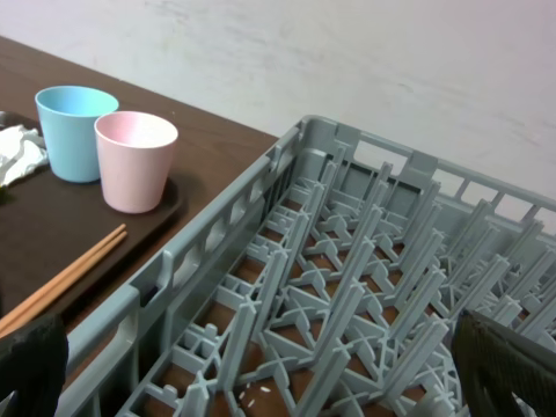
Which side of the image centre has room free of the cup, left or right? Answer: Right
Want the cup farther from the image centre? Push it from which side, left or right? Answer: Right
